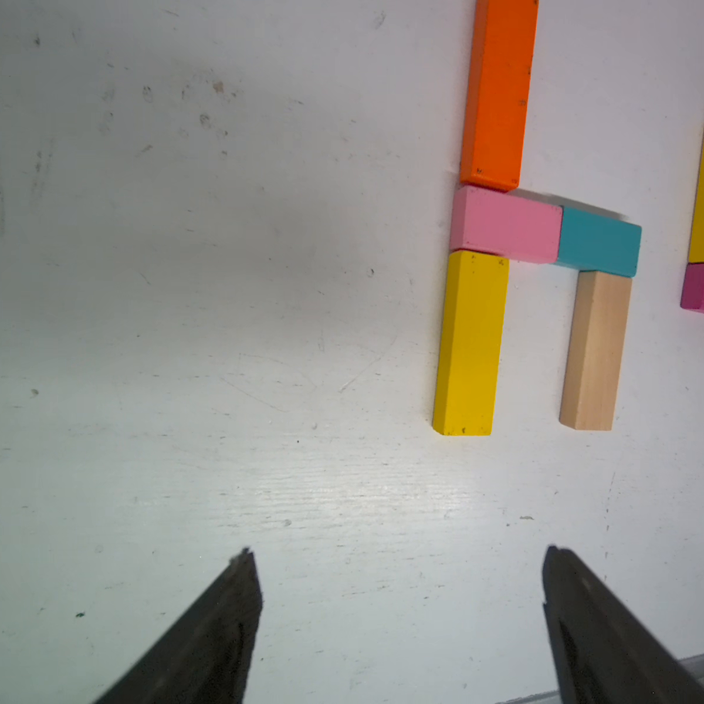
| the yellow block located at [467, 353] distance from viewpoint (cm) | 20.2 |
| grip width for the yellow block located at [467, 353] (cm) | 3.1 |
| the orange block located at [498, 54] distance from lens (cm) | 19.2 |
| the pink block located at [506, 226] observed depth (cm) | 20.1 |
